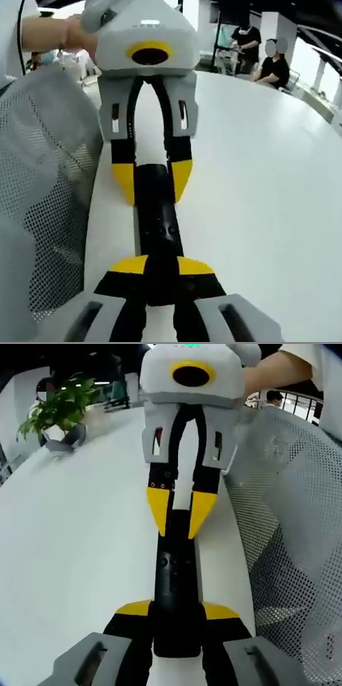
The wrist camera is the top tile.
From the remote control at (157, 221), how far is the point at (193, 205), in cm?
about 5.5 cm

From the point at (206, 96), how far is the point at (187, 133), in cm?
about 32.1 cm

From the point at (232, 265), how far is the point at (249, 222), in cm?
about 5.8 cm

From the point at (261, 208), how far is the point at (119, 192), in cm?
about 18.6 cm

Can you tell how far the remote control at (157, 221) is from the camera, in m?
about 0.144 m

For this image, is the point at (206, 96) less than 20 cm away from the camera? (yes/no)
no

